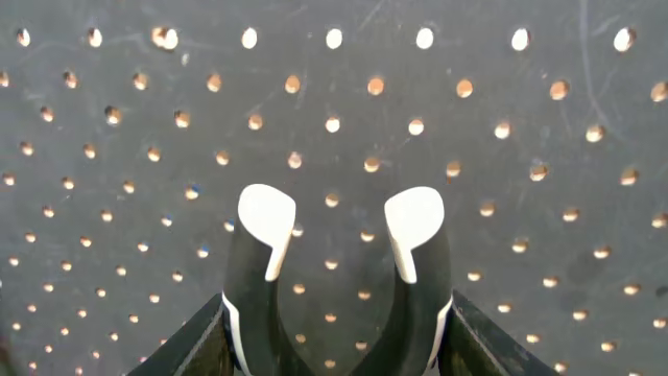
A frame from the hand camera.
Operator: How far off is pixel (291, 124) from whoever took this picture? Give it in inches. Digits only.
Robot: 4.4
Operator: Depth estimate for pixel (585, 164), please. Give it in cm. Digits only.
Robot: 10.3
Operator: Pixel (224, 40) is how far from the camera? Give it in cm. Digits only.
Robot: 10.5
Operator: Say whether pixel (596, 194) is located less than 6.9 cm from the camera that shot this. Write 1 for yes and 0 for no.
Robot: 0
